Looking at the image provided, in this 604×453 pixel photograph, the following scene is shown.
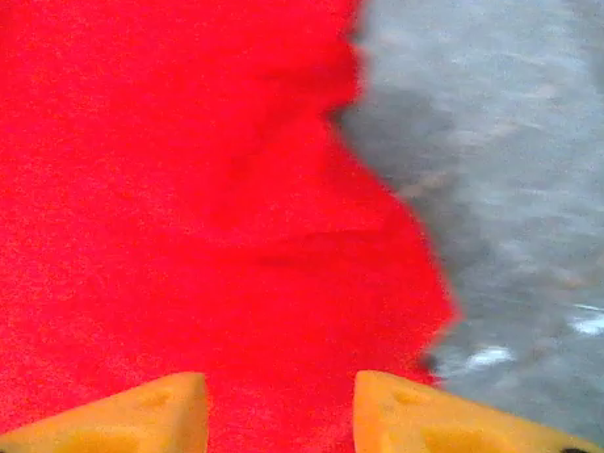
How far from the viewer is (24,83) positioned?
0.16 meters

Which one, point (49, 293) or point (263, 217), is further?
point (49, 293)

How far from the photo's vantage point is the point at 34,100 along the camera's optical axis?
0.516 ft

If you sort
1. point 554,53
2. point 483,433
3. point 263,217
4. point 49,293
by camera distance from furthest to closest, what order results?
point 49,293, point 263,217, point 554,53, point 483,433

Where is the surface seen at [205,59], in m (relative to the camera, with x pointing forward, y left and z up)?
(0.146, 0.028, 0.049)

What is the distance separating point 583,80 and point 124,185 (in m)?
0.13

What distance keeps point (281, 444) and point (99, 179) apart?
102 millimetres

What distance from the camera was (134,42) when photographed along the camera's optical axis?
0.15 meters

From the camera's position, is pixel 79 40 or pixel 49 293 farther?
pixel 49 293

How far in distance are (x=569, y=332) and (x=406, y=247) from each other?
0.05 m

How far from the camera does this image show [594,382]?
0.15m

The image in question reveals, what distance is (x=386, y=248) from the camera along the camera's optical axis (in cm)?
14.6

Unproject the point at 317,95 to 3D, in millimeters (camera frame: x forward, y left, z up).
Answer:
(143, -4, 37)

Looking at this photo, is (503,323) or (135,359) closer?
(503,323)

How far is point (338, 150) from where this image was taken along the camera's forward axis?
14.5 cm

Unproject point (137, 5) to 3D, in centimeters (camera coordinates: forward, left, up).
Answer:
(14.7, 4.9, 6.6)

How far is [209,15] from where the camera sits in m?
0.14

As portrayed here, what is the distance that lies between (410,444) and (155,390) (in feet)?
0.13

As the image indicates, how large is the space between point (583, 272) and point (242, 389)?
10.5cm

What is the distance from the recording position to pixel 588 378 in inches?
5.77

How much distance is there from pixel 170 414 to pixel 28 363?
135mm

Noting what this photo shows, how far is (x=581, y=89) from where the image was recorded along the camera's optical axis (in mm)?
133

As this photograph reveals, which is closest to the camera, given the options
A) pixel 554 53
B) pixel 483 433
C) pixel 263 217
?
pixel 483 433
